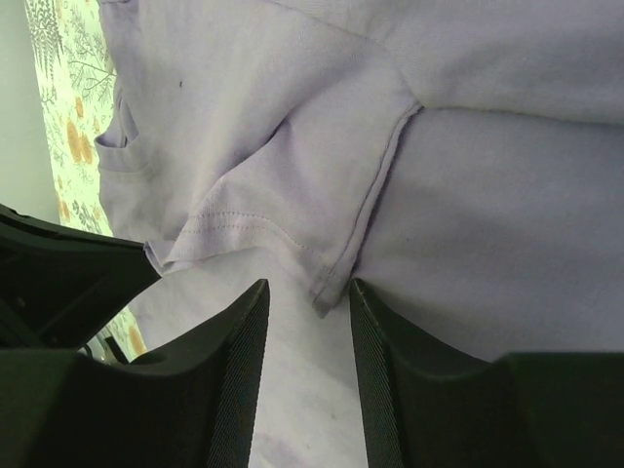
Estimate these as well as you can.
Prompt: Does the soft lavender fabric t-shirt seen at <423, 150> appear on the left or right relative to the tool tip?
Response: right

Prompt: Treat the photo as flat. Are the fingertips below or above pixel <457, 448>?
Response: above

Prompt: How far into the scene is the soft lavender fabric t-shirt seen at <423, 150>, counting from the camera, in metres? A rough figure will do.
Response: 0.12 meters

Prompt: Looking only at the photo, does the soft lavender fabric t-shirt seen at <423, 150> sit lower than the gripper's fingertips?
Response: no

